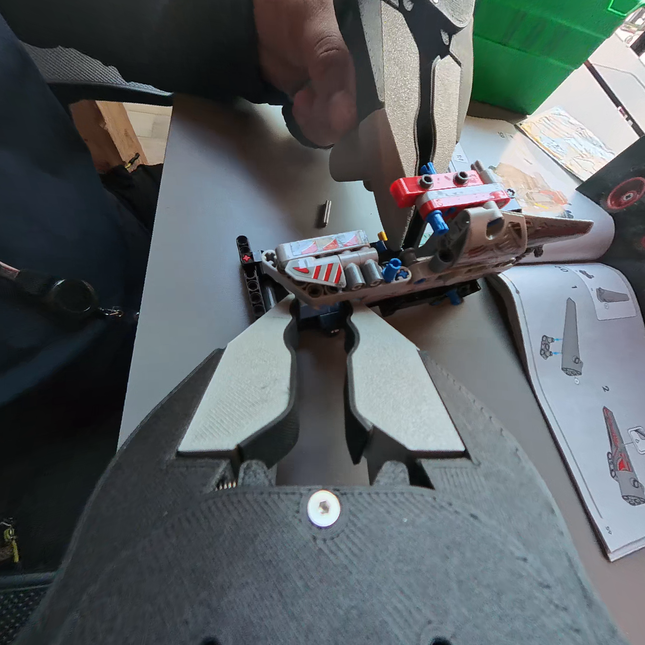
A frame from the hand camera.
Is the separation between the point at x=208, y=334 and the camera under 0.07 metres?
nope
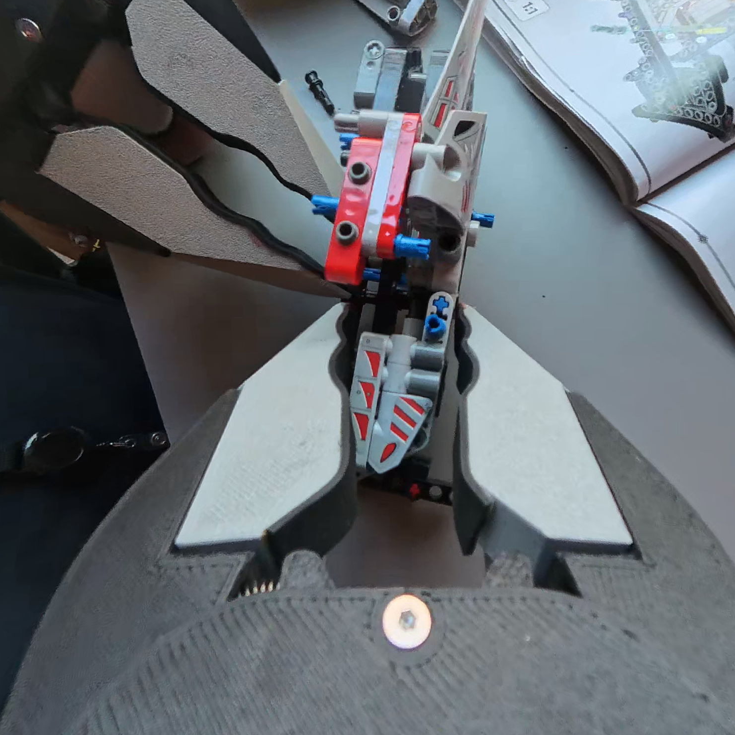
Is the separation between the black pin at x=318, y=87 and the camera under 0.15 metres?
nope
